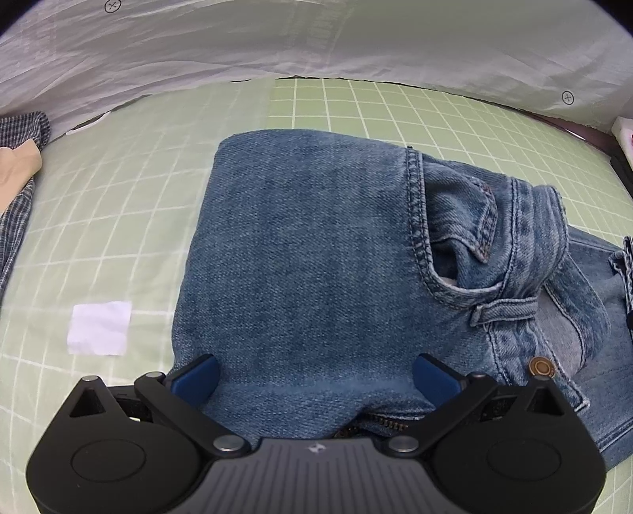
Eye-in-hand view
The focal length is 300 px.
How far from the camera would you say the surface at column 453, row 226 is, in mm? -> 132
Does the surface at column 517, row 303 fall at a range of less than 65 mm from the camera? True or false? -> False
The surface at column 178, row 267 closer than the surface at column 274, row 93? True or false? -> True
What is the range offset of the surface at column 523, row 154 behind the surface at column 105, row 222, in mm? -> 82
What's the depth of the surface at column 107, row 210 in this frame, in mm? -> 216
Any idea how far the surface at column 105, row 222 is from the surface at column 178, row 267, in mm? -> 103
